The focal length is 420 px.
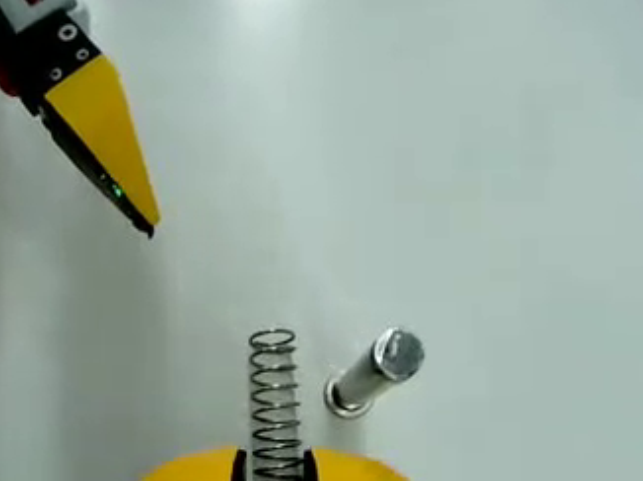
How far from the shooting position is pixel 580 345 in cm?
15.1

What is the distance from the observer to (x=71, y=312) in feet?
0.435

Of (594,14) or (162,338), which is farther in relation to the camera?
(594,14)

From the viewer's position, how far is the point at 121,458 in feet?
0.361

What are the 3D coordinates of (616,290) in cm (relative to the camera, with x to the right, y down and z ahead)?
(14.7, 2.3, 16.8)

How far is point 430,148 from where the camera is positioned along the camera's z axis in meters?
0.195

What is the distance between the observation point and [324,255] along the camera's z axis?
15.8cm

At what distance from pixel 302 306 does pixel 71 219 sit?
0.103 m

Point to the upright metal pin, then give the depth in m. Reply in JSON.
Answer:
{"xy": [371, 375], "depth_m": 0.085}

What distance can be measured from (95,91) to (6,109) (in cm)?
16.2

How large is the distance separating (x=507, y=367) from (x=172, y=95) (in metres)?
0.198

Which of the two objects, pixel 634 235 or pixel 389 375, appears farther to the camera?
pixel 634 235

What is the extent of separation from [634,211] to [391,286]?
172 mm

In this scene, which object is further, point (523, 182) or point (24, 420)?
point (523, 182)

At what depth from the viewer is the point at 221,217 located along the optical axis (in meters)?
0.161

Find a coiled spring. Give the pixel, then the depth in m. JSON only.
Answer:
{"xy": [275, 395], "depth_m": 0.128}

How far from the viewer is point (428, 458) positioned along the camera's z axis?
124 mm

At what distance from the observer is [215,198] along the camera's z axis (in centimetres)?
16.5

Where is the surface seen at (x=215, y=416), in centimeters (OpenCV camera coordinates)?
(-3.3, 5.7, 12.3)
